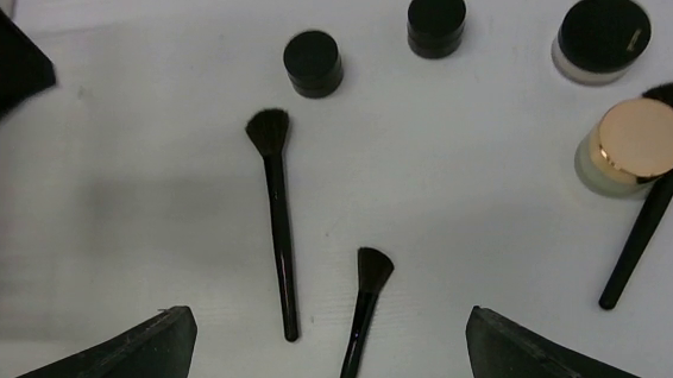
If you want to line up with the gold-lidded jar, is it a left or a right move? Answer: Going by the photo, right.
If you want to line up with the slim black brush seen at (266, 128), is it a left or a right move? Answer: Going by the photo, left.
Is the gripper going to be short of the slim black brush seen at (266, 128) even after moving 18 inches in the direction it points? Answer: Nope.
